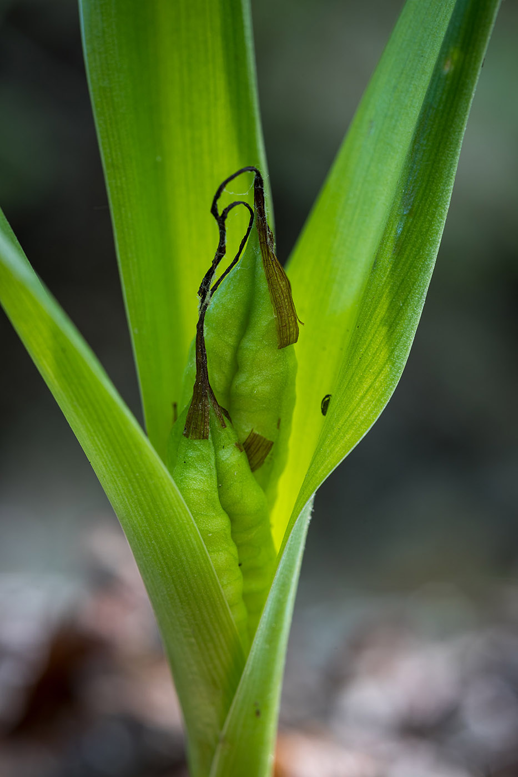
- What's the biggest dimension of the ribbed seed capsule located at column 252, row 405? A rough figure will do. Spell it out.
- three inches
